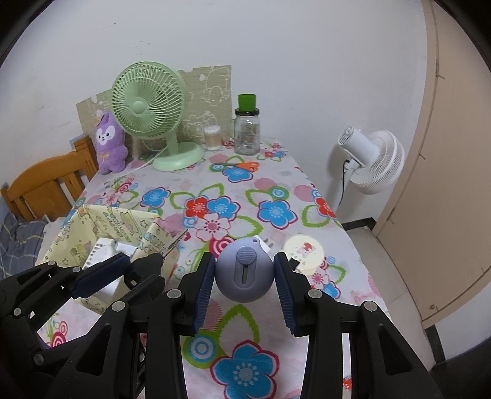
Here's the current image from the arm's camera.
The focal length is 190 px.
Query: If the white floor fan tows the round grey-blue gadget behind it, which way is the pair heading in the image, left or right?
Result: Right
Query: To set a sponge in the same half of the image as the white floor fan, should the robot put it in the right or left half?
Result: Right
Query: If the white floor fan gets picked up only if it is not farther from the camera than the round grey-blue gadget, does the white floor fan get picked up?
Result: No
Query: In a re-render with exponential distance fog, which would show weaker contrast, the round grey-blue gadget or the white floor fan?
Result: The white floor fan
